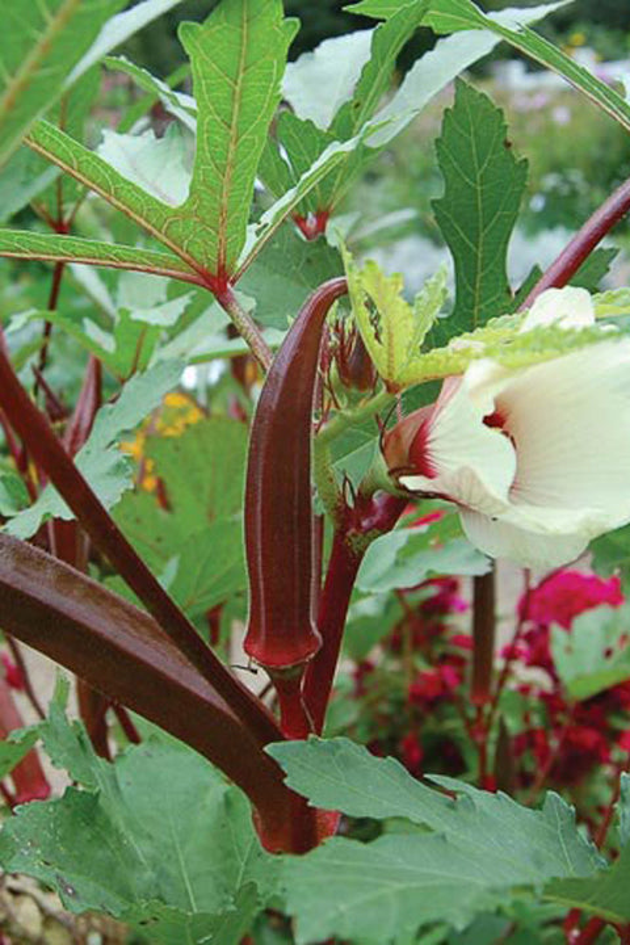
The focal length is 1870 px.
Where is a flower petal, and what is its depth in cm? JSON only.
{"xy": [465, 453], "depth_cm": 61.1}
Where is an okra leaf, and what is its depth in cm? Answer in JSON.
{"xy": [478, 208], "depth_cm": 82.1}
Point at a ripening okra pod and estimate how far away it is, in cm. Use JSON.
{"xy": [284, 499], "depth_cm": 66.7}
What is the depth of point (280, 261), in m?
0.85
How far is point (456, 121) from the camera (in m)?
0.81
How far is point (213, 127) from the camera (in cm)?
67.6
